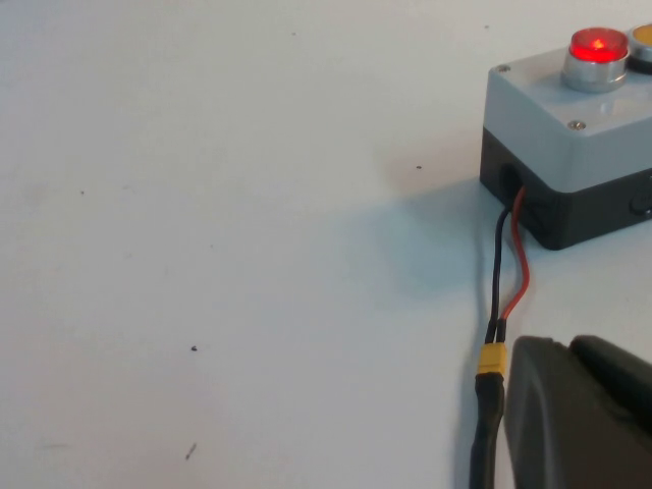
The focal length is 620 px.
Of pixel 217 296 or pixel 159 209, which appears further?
pixel 159 209

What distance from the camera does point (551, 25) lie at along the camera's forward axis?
18.65 inches

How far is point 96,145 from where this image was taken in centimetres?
47.4

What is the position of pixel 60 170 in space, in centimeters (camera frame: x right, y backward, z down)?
(-19.5, -45.6, -5.8)

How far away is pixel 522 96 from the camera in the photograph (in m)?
0.29

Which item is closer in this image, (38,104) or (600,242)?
(600,242)

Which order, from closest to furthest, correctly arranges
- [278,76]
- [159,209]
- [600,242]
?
[600,242], [159,209], [278,76]

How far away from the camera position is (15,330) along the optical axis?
0.34 meters

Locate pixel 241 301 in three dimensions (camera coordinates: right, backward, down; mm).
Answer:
(-45, -323, 26)

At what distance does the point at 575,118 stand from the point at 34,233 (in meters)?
0.33

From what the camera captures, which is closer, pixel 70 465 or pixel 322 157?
pixel 70 465

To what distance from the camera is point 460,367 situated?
0.883 ft

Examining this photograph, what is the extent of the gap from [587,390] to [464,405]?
0.17m

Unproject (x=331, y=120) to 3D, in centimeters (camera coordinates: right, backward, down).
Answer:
(0.2, -43.7, -9.2)

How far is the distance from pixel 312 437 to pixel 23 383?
6.05 inches

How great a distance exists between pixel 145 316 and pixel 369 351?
12.4 centimetres

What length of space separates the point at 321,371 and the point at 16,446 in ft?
0.46

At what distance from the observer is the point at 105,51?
1.995ft

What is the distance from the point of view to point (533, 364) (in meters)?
0.10

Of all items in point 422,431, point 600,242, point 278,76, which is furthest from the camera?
point 278,76

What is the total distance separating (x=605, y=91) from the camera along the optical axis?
283 mm

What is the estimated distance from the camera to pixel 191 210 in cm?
38.9

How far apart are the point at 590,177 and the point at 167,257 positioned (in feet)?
0.75
